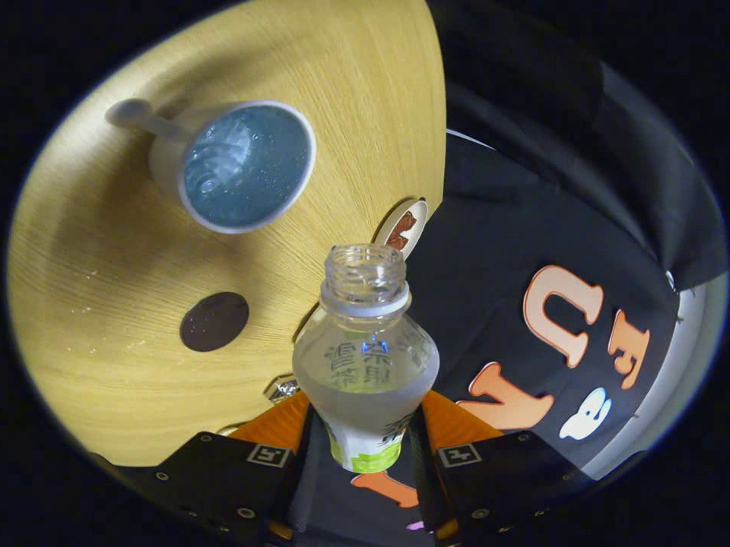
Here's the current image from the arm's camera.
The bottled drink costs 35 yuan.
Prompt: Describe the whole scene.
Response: A gripper with orange and black fingers holds an open clear plastic bottle with a green and white label. Behind it, a white mug with a blue interior and a dark round disc sit on a light wood-grain surface. To the right, large orange letters lie on black fabric.

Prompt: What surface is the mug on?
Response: A light wood-grain tabletop

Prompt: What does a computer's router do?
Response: Directs data between networks

Prompt: Report the point-to-point distance between the dark round coaster at pixel [214, 321] and point [431, 175]. Give it in centimetres. Answer in JSON.
Response: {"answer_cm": 61.4}

Prompt: Is point [201, 422] nearer to the camera than the dark round coaster at pixel [214, 321], or the other way round? Answer in JSON.
Response: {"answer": "dark round coaster at pixel [214, 321]"}

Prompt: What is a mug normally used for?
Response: Drinking

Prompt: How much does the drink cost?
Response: The drink costs 35 yuan.

